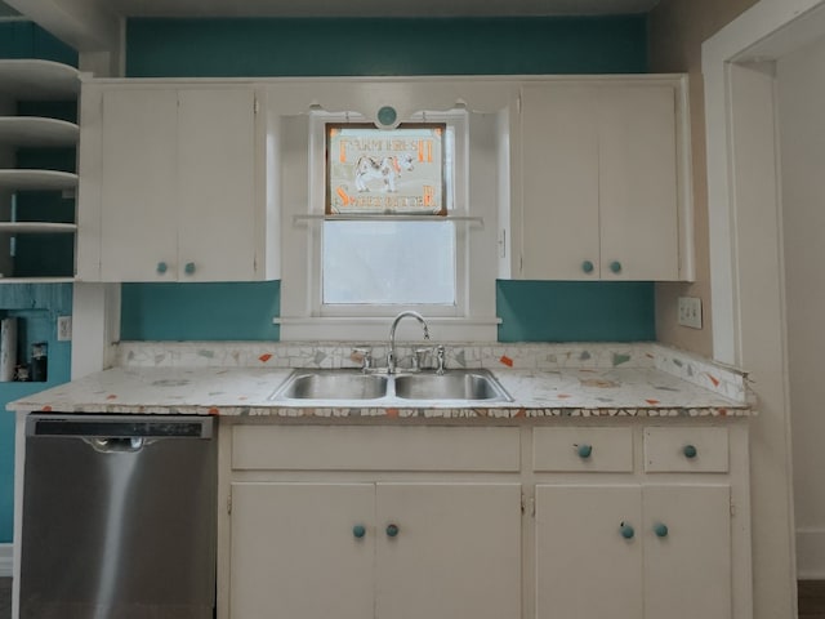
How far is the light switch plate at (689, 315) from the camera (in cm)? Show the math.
Opposite edges: (690, 296), (690, 328)
Actual size ≈ 12.6 cm
Size in pixels = 328 − 296 = 32 px
Focal length ≈ 480 px
Depth = focal length × actual size ÷ size in pixels = 480 × 12.6 ÷ 32 = 189.0 cm
